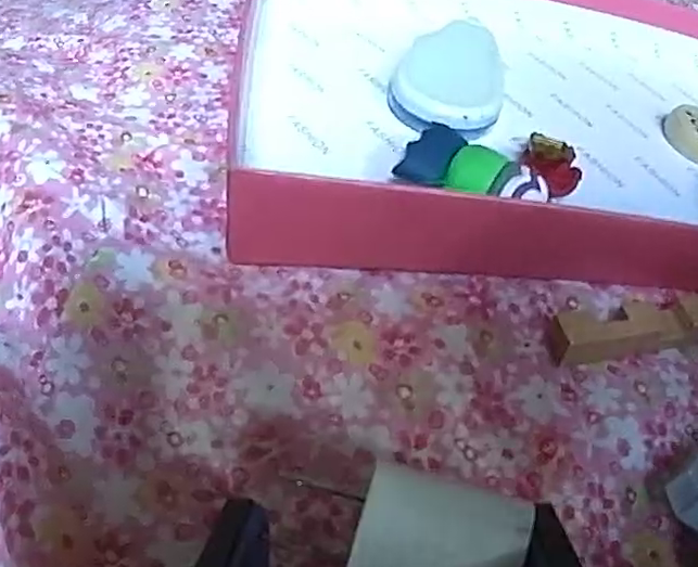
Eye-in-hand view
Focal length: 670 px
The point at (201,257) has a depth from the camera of 18.4 centimetres.
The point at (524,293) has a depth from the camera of 18.9 centimetres.
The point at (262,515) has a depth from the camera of 11.3 centimetres.
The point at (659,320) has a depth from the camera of 17.6 centimetres.
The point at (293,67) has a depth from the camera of 24.8 centimetres.
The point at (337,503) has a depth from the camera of 14.2 centimetres.
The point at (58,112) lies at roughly 20.8 centimetres from the camera.
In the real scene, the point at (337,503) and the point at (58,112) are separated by 16.0 centimetres, point to point.
